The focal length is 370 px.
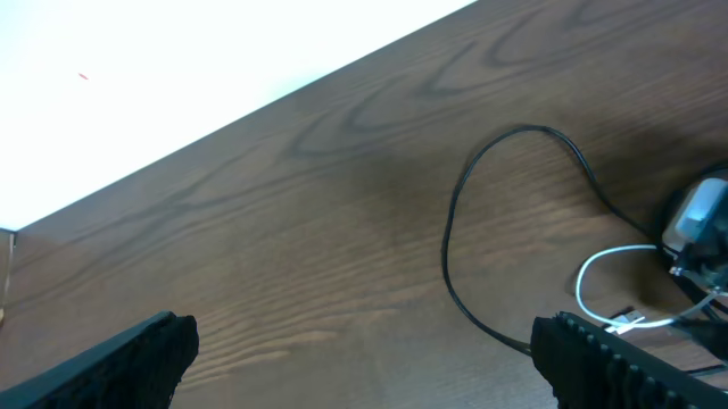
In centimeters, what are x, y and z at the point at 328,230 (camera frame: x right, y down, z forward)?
(-4.8, 3.1, 45.6)

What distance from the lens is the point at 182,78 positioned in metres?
0.48

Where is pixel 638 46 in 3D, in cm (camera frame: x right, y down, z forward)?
(31.4, -18.4, 42.2)

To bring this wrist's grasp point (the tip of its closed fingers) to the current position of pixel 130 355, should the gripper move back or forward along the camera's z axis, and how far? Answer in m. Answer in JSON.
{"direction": "back", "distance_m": 0.023}

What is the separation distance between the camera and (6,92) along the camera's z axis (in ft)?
1.39

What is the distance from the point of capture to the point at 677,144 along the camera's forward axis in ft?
1.23

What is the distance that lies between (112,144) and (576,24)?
654mm

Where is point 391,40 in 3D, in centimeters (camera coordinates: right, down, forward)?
(3.6, -23.7, 53.0)

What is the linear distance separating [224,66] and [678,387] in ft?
1.74

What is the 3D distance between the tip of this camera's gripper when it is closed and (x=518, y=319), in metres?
0.31

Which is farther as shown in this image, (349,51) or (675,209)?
(349,51)

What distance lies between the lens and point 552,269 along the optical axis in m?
0.37

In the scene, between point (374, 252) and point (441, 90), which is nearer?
point (374, 252)

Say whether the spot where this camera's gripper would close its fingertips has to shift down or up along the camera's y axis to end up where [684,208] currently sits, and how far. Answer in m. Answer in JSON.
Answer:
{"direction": "up", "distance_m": 0.032}

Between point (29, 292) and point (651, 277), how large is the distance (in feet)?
2.71

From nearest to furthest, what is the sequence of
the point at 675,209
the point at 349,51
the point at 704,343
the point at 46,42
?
the point at 704,343 → the point at 675,209 → the point at 46,42 → the point at 349,51

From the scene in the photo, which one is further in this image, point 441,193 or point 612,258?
point 441,193

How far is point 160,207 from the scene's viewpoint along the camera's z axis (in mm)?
552

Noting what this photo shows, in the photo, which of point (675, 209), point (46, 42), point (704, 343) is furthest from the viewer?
point (46, 42)

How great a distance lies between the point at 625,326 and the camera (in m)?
0.33

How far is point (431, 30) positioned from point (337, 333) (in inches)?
16.67

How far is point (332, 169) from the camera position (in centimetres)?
48.5

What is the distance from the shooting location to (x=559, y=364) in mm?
87

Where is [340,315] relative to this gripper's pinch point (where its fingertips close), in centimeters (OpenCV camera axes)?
(-2.8, 9.0, 31.9)

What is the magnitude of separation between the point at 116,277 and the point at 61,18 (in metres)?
0.34

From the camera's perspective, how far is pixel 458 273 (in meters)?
0.39

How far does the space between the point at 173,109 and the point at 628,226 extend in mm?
574
